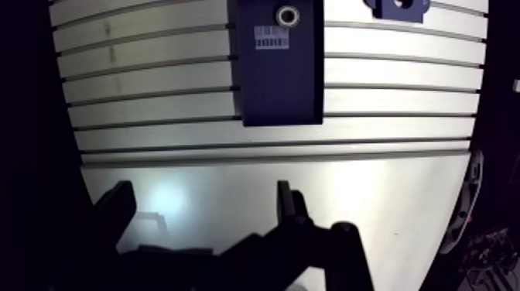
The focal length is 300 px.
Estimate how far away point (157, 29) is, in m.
0.42
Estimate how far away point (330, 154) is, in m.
0.52
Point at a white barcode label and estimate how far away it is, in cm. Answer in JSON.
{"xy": [271, 35], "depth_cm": 41.8}
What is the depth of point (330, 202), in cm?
54.8
